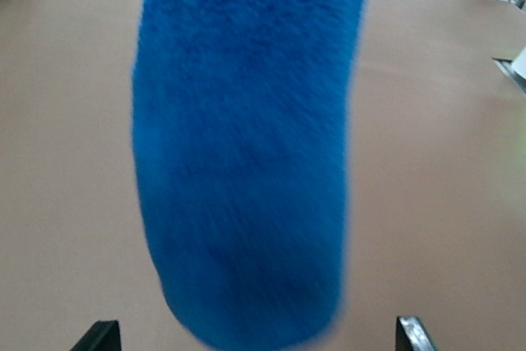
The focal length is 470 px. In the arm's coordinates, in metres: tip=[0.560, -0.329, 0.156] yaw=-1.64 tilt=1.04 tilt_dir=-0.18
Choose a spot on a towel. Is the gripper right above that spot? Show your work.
Towel: pixel (251, 100)
Where the gripper would land: (260, 328)
Offset right in the picture ≈ -0.015 m
Offset up in the picture ≈ 0.023 m
Picture right, in the arm's axes = (cos(yaw), sin(yaw)) = (cos(-1.64), sin(-1.64)) = (-0.069, -0.998)
Picture up, in the arm's axes = (-sin(yaw), cos(yaw)) = (0.998, -0.069)
Move = offset right · picture right + offset up · picture up = -0.015 · (-0.069, -0.998) + 0.023 · (0.998, -0.069) = (0.024, 0.013) m
Target = tip + move = (0.560, -0.329) + (0.024, 0.013) = (0.584, -0.316) m
Distance to move = √(0.024² + 0.013²) = 0.027 m
Lined up (within 0.02 m)? 0.027 ≥ 0.02, so no
